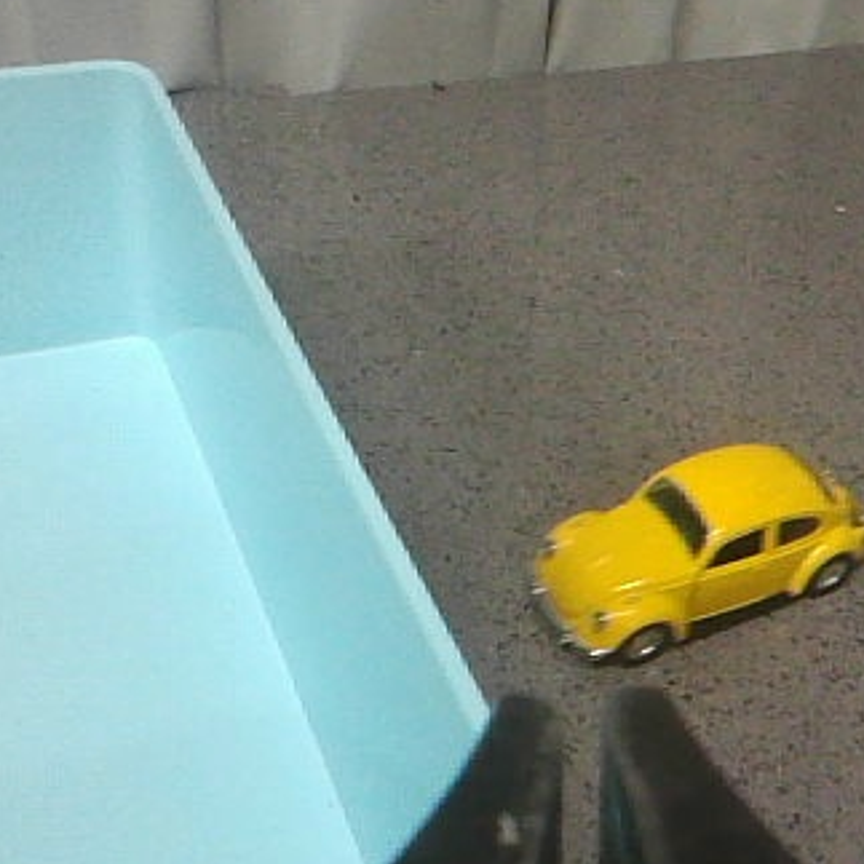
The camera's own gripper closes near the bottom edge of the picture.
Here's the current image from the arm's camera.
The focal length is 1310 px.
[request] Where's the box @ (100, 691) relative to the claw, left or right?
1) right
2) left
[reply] 2
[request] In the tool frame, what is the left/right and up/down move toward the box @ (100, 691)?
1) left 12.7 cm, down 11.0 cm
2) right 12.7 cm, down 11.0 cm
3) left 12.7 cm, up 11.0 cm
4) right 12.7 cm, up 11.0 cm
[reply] 1
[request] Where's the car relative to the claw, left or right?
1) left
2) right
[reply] 2
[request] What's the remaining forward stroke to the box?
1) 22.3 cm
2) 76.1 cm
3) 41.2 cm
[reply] 1
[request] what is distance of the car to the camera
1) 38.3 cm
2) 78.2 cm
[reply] 1
